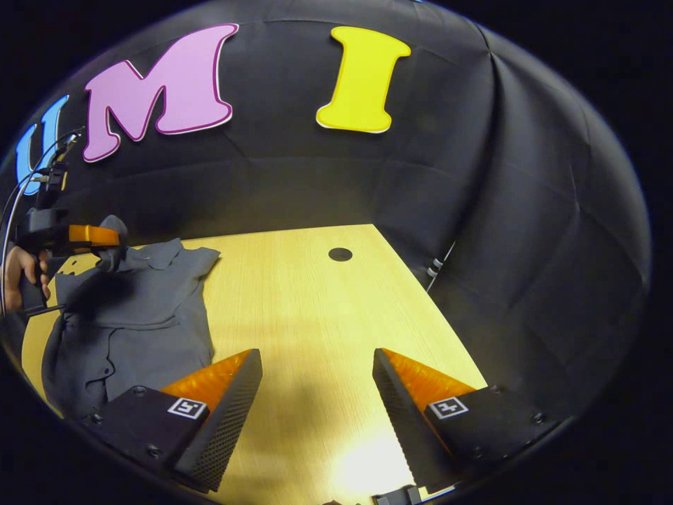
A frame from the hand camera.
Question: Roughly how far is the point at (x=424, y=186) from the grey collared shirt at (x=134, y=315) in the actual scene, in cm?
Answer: 75.6 cm

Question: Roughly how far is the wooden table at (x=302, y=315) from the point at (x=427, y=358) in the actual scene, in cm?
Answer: 21.9 cm

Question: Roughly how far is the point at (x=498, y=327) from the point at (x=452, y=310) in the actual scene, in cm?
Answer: 17.8 cm

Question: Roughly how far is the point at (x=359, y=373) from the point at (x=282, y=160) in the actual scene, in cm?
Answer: 45.7 cm

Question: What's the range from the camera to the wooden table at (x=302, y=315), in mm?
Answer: 353 mm

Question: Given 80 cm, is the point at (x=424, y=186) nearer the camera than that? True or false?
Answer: True

